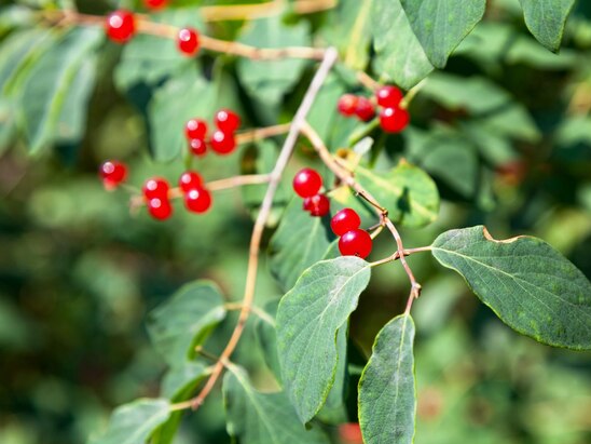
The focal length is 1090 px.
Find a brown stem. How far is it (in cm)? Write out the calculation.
Position in the image: (263, 219)
Endpoints: (195, 407), (331, 48)
Apparent span = √((331 − 195)² + (407 − 48)²) = 384 px
Physical span ≈ 10.9 cm
Distance from the camera = focal length × physical span ÷ apparent span = 1090 × 10.9 ÷ 384 = 30.9 cm
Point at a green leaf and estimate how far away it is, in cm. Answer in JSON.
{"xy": [531, 288], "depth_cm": 25.1}
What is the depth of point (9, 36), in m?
0.399
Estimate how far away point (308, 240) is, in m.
0.295
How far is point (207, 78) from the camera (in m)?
0.365
